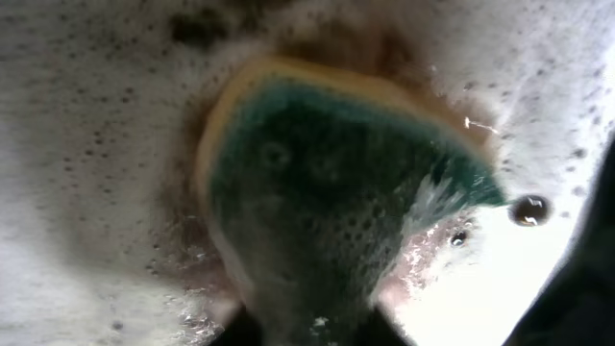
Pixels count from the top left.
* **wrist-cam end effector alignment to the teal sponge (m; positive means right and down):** [0.006, -0.041]
